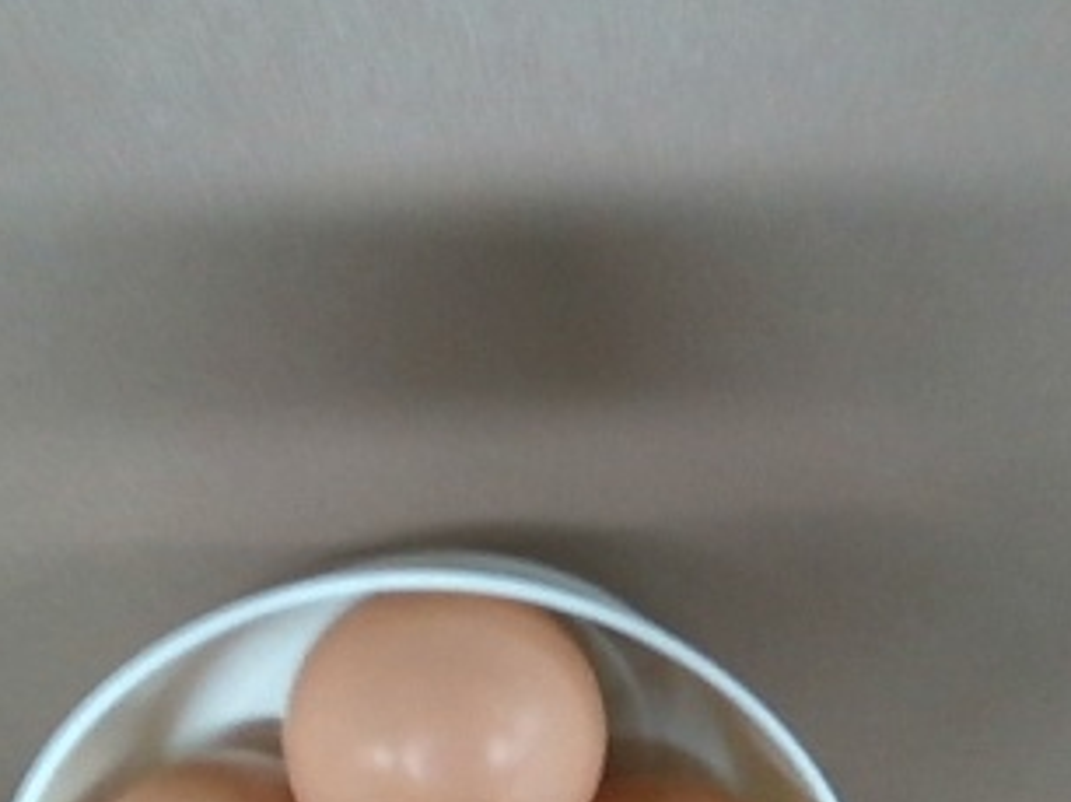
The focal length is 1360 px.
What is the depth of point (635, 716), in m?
0.201
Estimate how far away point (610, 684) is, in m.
0.201
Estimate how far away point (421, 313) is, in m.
0.200
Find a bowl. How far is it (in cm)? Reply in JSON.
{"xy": [201, 691], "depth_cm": 19.1}
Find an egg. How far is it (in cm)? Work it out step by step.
Location: (442, 726)
Edges: (285, 742), (603, 742)
Size in the image = 603 - 285 = 318 px
Real size ≈ 4.0 cm
Distance = focal length * real size / size in the image = 1360 * 4.0 / 318 = 17.1 cm
